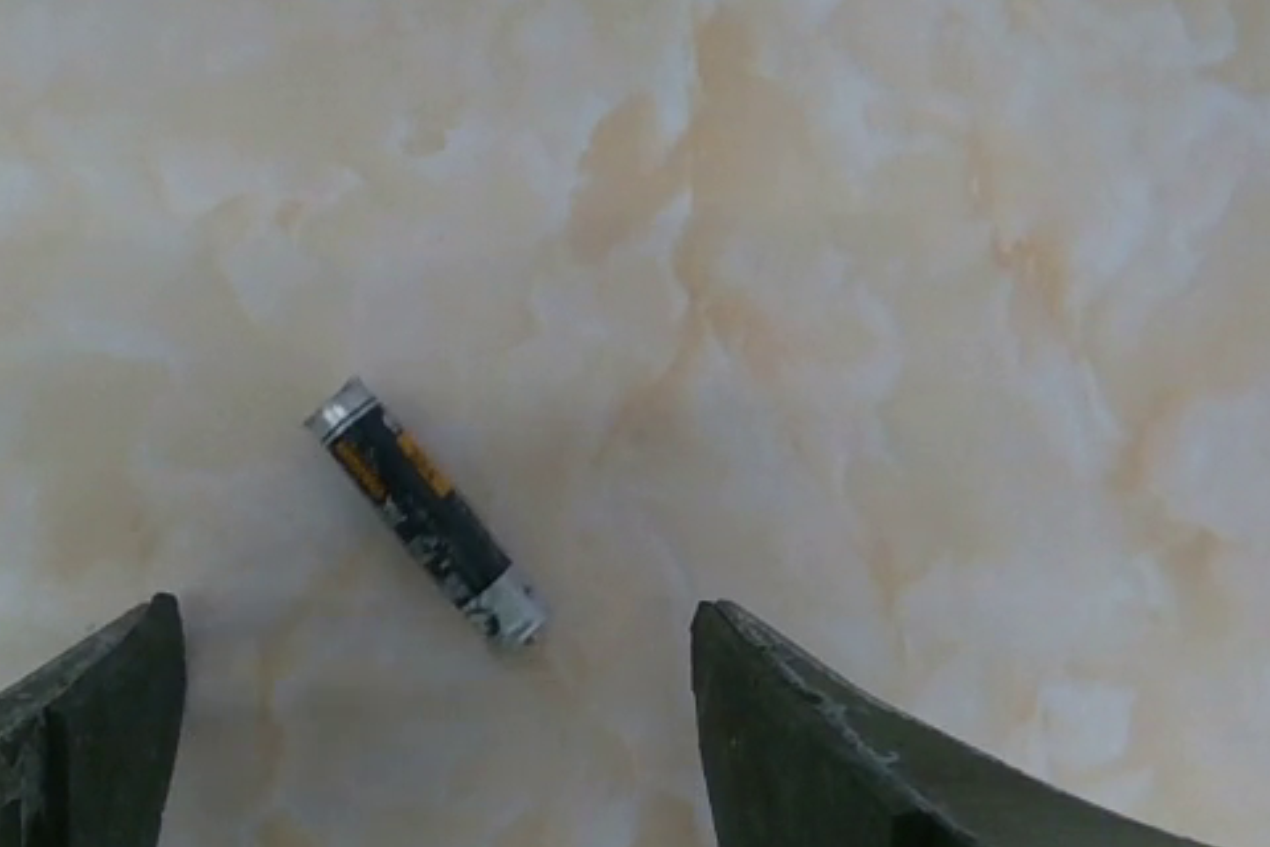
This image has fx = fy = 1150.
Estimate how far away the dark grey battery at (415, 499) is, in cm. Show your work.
Physical size ≈ 4.3 cm
Edge pixels: (333, 397), (531, 641)
Size in the image = √((531 − 333)² + (641 − 397)²) = 314 px
Distance = focal length × physical size ÷ size in the image = 1150 × 4.3 ÷ 314 = 15.7 cm
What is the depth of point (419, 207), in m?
0.169
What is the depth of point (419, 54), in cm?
17.2
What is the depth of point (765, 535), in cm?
17.3
